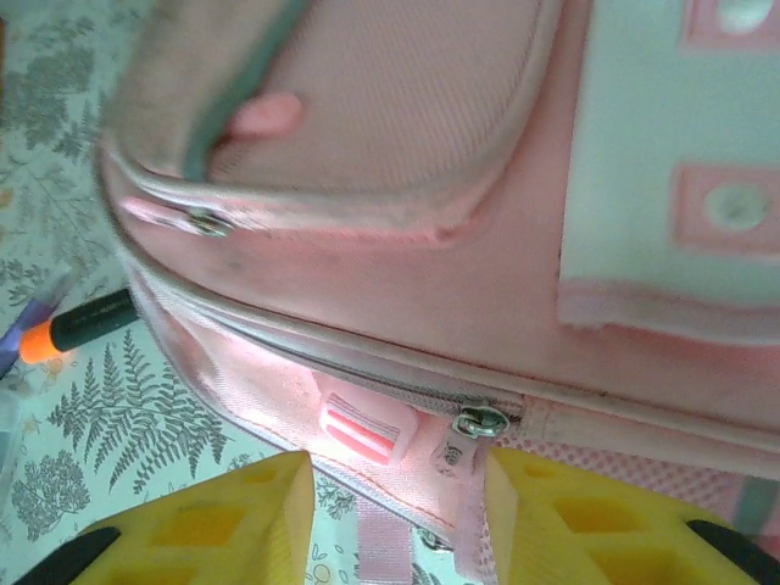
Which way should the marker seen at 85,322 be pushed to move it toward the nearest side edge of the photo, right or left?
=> left
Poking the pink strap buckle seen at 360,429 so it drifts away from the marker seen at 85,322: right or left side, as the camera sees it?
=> left
